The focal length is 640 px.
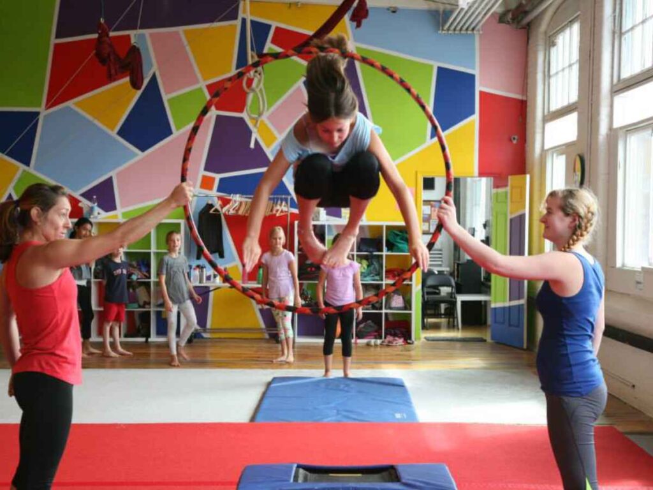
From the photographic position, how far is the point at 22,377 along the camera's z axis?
2.34 metres

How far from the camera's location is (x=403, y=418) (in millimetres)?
4555

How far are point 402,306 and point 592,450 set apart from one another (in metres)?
5.66

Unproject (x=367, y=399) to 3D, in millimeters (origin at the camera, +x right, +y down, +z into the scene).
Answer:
(323, 1213, 5027)

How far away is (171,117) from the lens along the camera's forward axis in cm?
800

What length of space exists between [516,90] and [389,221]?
2.29 meters

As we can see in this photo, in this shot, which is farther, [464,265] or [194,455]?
[464,265]

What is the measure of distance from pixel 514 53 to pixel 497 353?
3733 mm

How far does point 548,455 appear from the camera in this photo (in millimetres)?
3729

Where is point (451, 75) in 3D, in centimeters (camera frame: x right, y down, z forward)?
(156, -212, 803)

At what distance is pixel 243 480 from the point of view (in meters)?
2.91

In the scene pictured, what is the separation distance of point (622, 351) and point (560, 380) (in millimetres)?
3391

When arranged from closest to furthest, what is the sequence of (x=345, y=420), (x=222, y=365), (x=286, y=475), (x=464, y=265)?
(x=286, y=475), (x=345, y=420), (x=222, y=365), (x=464, y=265)

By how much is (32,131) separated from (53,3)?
1.59 m

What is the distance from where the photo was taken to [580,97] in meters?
6.23

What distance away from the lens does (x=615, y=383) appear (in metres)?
5.48

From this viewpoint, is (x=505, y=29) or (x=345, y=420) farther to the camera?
(x=505, y=29)

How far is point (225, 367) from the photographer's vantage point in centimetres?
647

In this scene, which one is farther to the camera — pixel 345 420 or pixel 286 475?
pixel 345 420

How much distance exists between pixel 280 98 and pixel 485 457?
17.9 ft

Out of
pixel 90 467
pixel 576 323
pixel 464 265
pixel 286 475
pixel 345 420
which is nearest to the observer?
pixel 576 323

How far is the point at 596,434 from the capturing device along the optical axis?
4.18 metres

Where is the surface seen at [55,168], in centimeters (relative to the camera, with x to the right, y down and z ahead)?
(-338, -95, 799)
